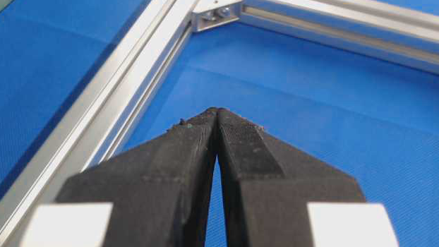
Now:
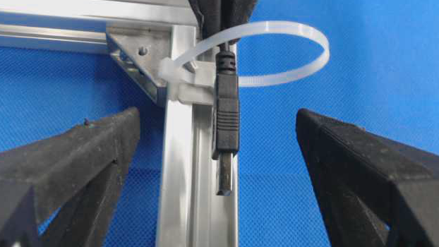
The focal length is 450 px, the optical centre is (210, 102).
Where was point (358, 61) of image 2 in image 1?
out of view
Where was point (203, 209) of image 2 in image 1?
out of view
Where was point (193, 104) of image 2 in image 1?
out of view
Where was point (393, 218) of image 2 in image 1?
on the gripper
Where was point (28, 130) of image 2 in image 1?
[413, 111]
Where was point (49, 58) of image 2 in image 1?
[418, 73]
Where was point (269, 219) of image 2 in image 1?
out of view
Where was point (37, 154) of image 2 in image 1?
on the gripper
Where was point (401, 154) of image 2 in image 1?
on the gripper
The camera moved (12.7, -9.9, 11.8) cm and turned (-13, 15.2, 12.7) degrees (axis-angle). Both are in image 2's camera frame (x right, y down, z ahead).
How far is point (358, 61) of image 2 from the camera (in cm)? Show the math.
Same point in image 1: out of view, so can't triangulate
Depth by eye ≈ 24.5 cm
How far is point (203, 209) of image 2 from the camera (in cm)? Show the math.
Same point in image 1: out of view, so can't triangulate
Depth by eye ≈ 17.5 cm
